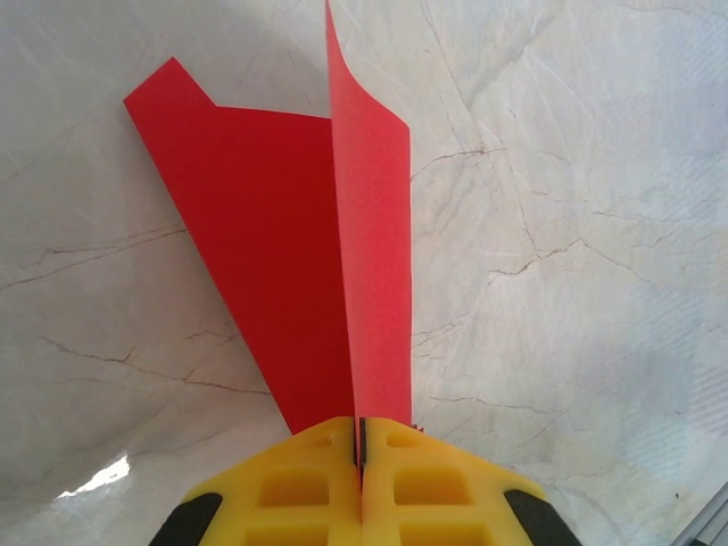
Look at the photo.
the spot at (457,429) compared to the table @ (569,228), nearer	spot at (457,429)
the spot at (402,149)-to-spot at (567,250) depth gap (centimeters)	6.8
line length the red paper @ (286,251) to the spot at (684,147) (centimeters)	28.4
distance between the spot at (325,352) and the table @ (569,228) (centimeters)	14.0
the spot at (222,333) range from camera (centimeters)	11.0
